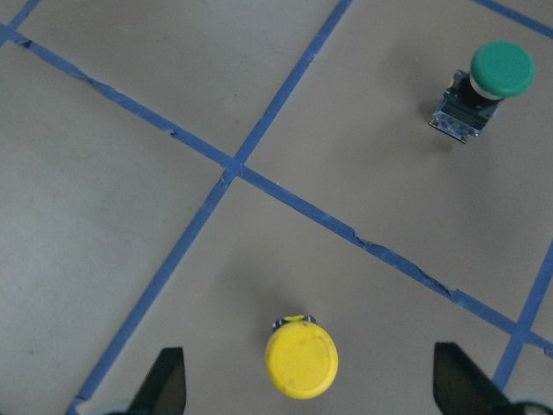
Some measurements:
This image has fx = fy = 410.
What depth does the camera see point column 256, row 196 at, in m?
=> 0.314 m
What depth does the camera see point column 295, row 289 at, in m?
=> 0.297 m
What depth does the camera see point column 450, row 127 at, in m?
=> 0.312 m
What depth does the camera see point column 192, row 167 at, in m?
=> 0.321 m
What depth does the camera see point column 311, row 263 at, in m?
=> 0.301 m
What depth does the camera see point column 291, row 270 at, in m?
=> 0.300 m
